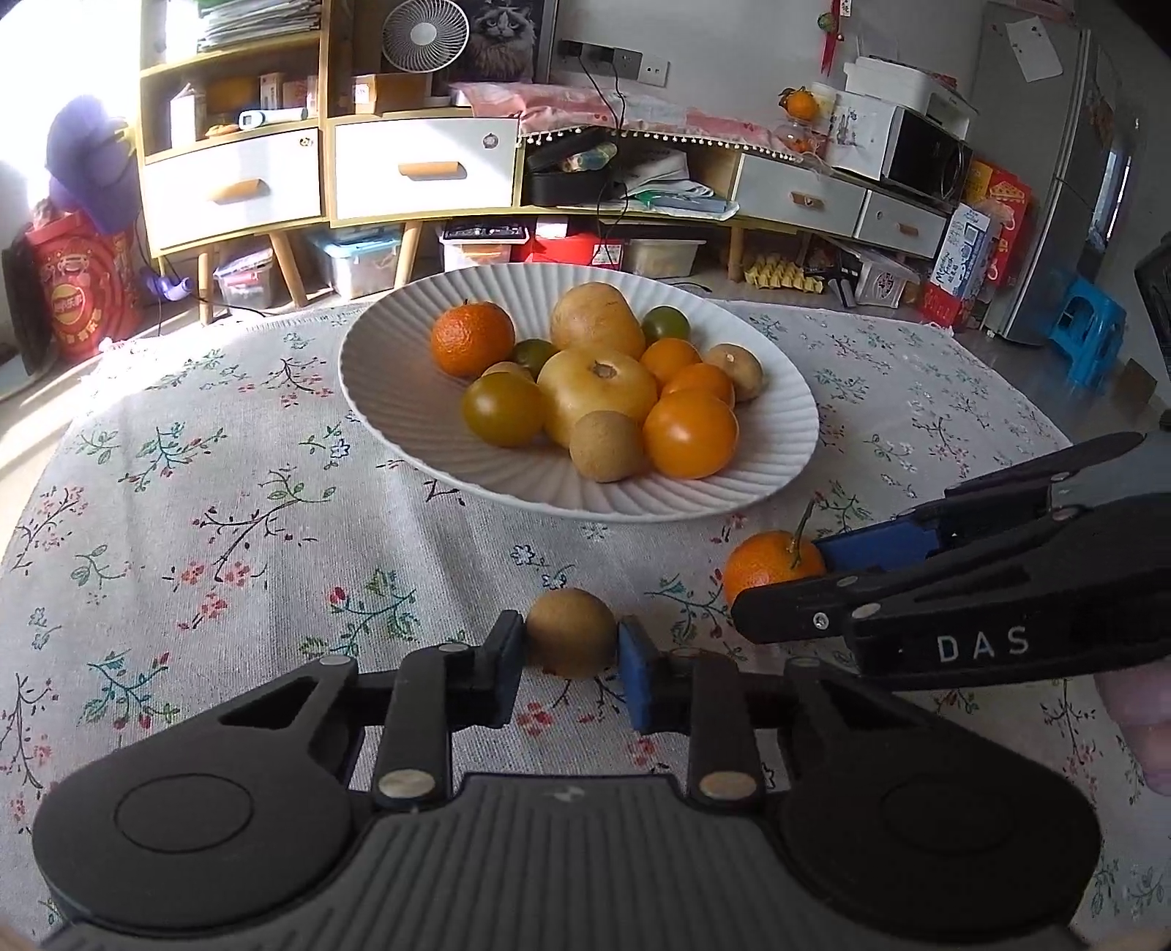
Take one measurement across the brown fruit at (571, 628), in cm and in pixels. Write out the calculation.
Physical size ≈ 2.5 cm
Edges: (571, 587), (571, 679)
Size in pixels = 679 - 587 = 92 px
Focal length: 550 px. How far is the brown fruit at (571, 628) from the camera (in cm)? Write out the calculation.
Distance from the camera = focal length · physical size / size in pixels = 550 · 2.5 / 92 = 14.9 cm
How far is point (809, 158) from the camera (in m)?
1.124
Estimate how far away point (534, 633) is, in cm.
13.9
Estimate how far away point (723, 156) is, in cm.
107.3
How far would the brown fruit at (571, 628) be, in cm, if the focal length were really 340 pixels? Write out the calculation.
Distance from the camera = focal length · physical size / size in pixels = 340 · 2.5 / 92 = 9.2 cm
